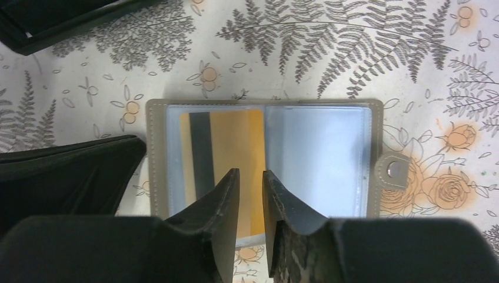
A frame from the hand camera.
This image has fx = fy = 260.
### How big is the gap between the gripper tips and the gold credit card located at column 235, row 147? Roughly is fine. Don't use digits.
Two centimetres

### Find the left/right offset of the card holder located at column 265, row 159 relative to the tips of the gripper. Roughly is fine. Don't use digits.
One centimetre to the right

